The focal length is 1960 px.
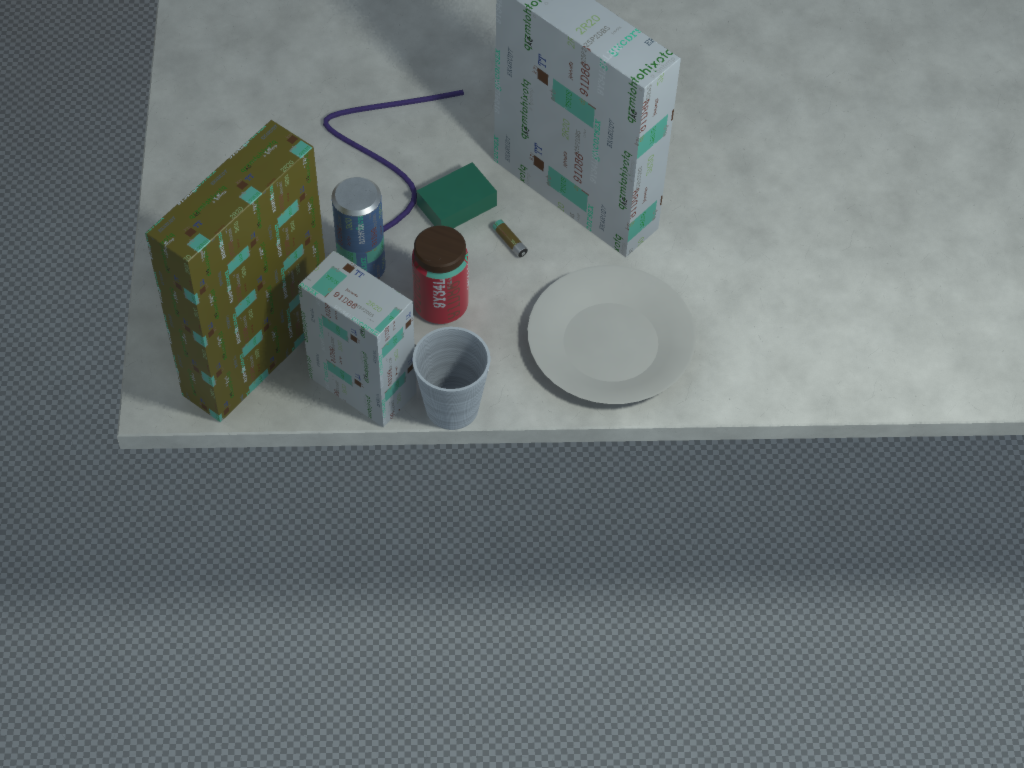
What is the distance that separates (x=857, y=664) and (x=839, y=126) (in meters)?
0.898

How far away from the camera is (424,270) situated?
2089mm

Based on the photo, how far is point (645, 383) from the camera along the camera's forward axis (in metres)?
2.113

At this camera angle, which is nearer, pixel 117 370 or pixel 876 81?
pixel 876 81

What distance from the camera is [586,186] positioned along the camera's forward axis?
2180 millimetres

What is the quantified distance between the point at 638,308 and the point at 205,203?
0.530m

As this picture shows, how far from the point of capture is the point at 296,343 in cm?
213.7

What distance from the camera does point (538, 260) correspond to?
221.4 cm

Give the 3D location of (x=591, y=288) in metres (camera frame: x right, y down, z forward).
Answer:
(0.088, -0.106, 2.180)

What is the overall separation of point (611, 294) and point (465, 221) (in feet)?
0.639

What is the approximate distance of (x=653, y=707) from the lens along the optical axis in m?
2.818

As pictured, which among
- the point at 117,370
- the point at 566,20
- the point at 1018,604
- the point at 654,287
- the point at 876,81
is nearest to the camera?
the point at 566,20

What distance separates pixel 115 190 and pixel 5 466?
21.76 inches

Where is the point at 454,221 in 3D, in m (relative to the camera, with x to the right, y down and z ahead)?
(-0.065, -0.185, 2.227)

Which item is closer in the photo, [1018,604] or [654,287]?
[654,287]

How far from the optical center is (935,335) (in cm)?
216.8

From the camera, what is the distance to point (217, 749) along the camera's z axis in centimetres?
277.2
